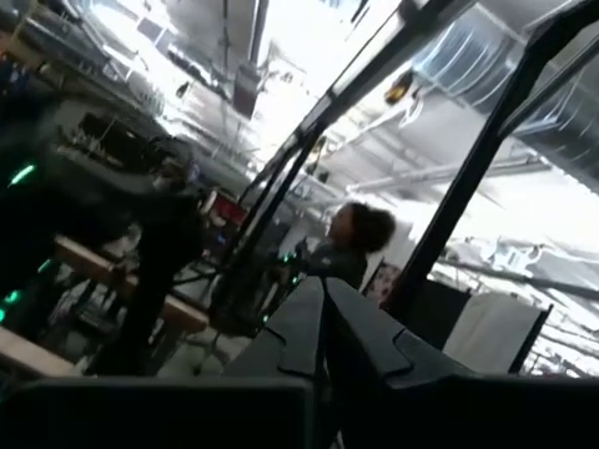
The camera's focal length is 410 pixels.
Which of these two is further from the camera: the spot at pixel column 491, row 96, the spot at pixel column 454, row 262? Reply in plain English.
Of the two, the spot at pixel column 491, row 96 and the spot at pixel column 454, row 262, the farther is the spot at pixel column 454, row 262.
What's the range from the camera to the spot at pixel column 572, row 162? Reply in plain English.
In this image, the depth of the spot at pixel column 572, row 162 is roughly 9.1 feet.
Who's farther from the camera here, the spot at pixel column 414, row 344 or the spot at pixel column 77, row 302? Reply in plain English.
Seen from the camera, of the spot at pixel column 414, row 344 and the spot at pixel column 77, row 302 the further one is the spot at pixel column 77, row 302.
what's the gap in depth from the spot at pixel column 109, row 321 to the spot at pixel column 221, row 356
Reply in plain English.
The distance from the camera to the spot at pixel column 221, row 356 minus the distance to the spot at pixel column 109, row 321 comes out to 3.4 feet.
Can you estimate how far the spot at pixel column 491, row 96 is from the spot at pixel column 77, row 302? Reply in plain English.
The real-world distance between the spot at pixel column 77, row 302 and the spot at pixel column 491, row 96 is approximately 9.7 feet.
